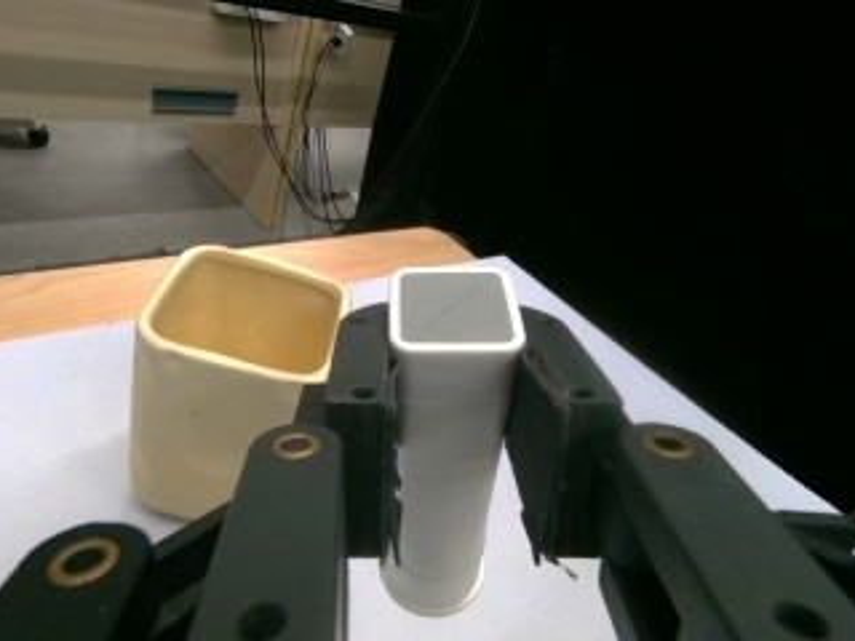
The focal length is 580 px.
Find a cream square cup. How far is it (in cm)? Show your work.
Pixel: (239, 316)
Endpoints: (177, 513), (262, 257)
Size in pixels = √((262 − 177)² + (513 − 257)²) = 270 px
Actual size ≈ 12.4 cm
Depth = focal length × actual size / size in pixels = 580 × 12.4 / 270 = 26.6 cm
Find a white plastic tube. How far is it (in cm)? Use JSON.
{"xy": [455, 329], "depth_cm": 9.6}
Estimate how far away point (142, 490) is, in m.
0.260
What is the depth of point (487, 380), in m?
0.092
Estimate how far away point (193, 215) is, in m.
1.676
